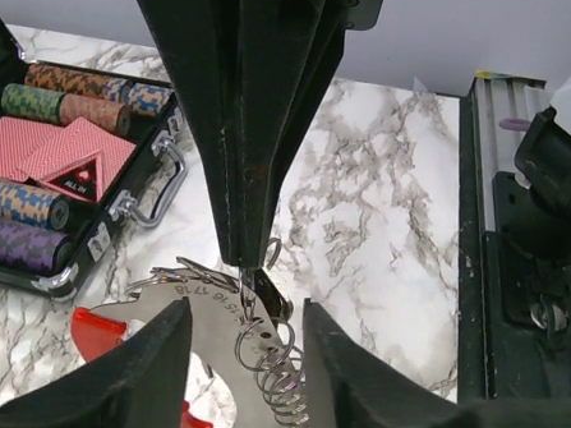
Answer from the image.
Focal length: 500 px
Where along the depth axis is the spot at pixel column 561, row 335, counting from the camera? Measure in cm. Digits only.
Answer: 42.2
Estimate the camera's range to the spot at pixel column 549, row 1. Measure in cm. Digits only.
Answer: 62.6
ok so the spot at pixel column 382, row 245 and the spot at pixel column 170, row 325, which one is further away from the camera in this shot
Answer: spot at pixel column 382, row 245
Taking depth into account, what's the distance between the spot at pixel column 105, row 173 and the spot at pixel column 309, row 192? Measure in cm. Digits only.
Answer: 21.0
What depth would a depth sensor at the camera report for the spot at pixel column 309, row 192? Measure in cm. Digits only.
Answer: 53.3
i need the depth for the spot at pixel column 142, row 391
Measure in cm. Digits only.
Answer: 8.6
